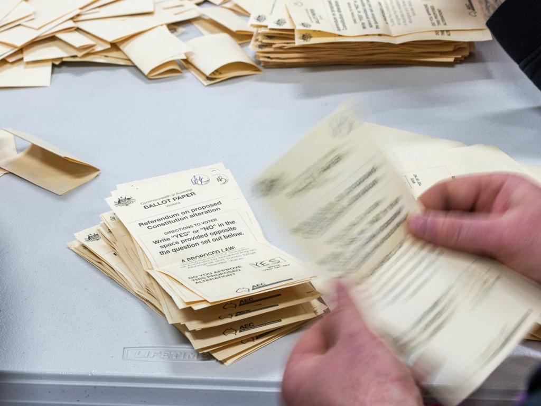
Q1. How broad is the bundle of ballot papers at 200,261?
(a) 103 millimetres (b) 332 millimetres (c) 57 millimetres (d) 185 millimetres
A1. (a)

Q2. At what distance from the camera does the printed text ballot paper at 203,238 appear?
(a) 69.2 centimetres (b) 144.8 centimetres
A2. (a)

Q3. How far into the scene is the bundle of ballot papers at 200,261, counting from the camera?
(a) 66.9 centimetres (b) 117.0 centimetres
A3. (a)

